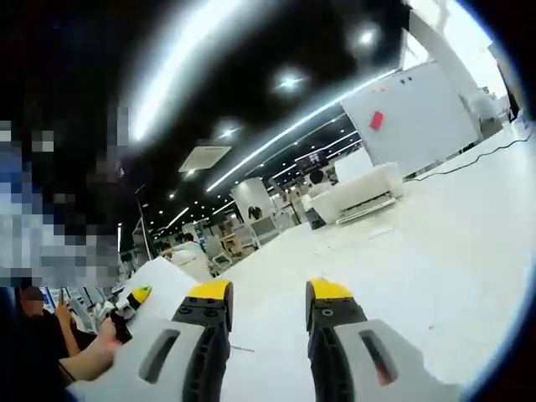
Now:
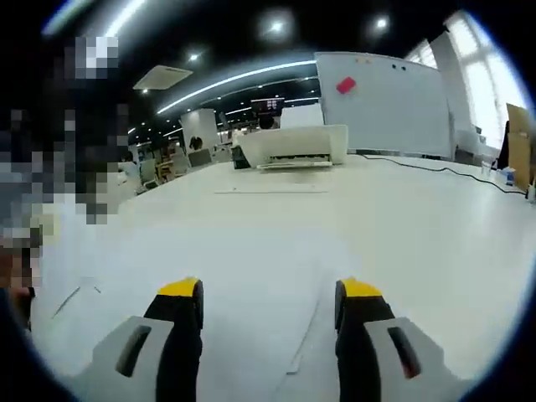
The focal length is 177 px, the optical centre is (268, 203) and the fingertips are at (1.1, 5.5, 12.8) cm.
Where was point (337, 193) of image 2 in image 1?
[411, 223]
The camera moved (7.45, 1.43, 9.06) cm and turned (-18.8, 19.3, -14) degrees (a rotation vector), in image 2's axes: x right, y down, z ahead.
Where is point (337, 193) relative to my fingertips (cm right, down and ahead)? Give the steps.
In image 1: (411, 223)
Lens distortion: too large to triangulate
Depth by eye ≈ 33.5 cm
Right of the camera ≈ 13.6 cm
Down from the camera ≈ -2.0 cm
From the fingertips = (right, down, depth) - fingertips = (13.6, -2.0, 33.5) - (1.1, 5.5, 12.8) = (12.5, -7.5, 20.7) cm
Is that point where the fingertips would close? no
